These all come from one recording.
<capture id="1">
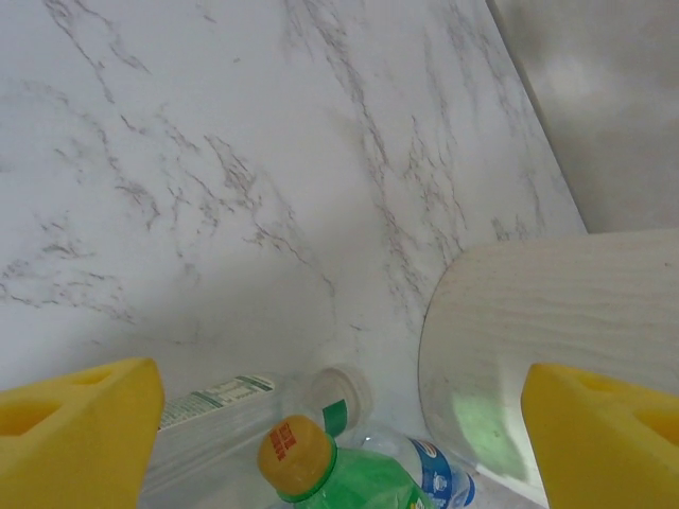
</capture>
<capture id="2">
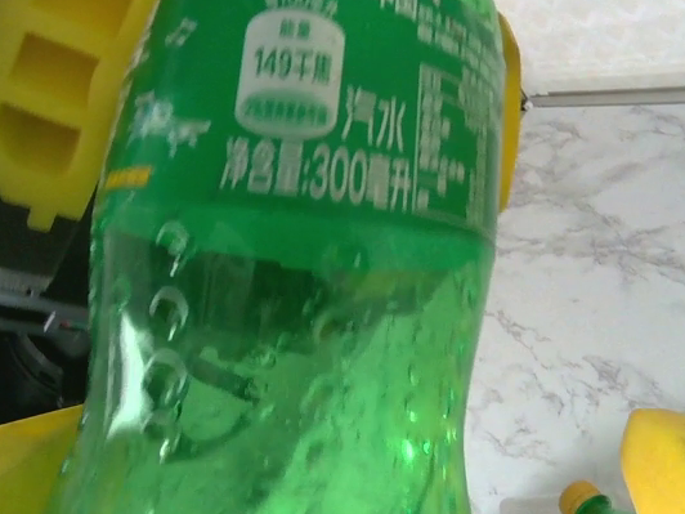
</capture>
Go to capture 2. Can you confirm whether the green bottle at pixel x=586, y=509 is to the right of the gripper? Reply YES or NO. YES
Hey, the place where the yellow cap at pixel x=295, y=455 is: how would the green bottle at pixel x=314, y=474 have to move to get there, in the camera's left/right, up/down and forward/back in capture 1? 8 mm left, then 9 mm up, then 2 mm back
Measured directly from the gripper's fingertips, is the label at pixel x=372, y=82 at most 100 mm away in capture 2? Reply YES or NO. YES
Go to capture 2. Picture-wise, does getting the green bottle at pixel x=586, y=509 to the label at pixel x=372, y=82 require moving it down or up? up
